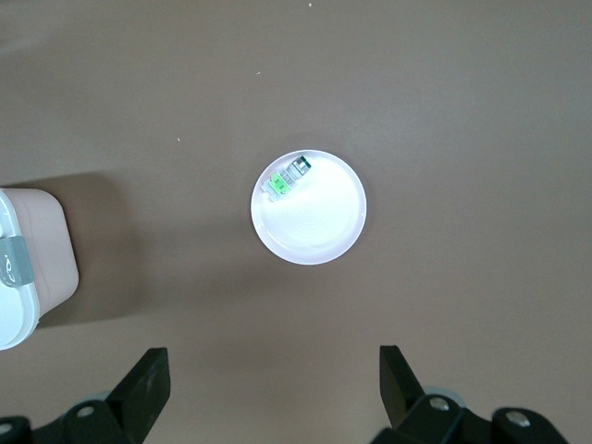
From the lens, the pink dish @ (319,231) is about 58.8 centimeters away.
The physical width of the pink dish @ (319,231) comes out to 18.5 centimeters.
